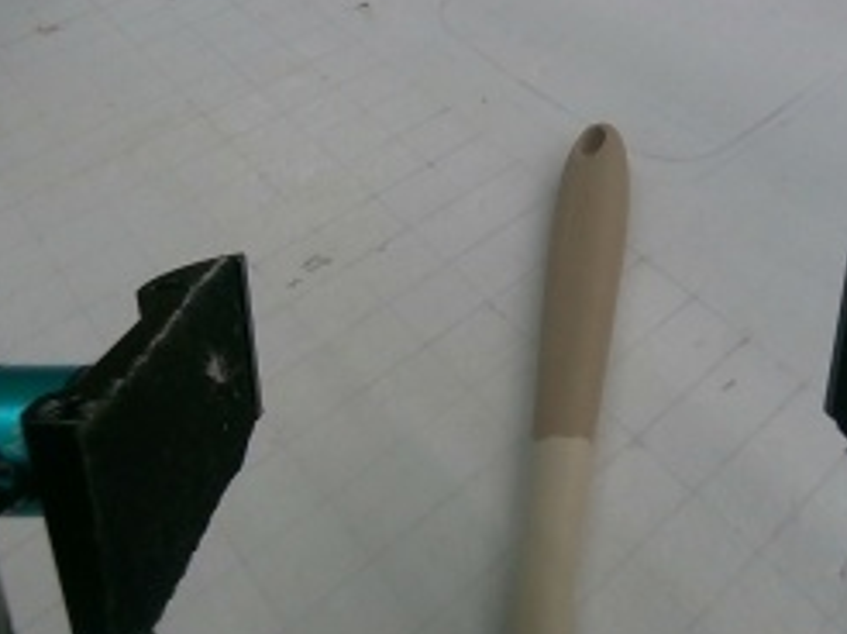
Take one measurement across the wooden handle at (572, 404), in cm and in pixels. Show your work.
Actual span ≈ 1.6 cm
Edges: (537, 400), (598, 408)
Span in pixels = √((598 - 537)² + (408 - 400)²) = 62 px
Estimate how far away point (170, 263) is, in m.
0.237
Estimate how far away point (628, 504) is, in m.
0.186
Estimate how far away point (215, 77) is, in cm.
29.9
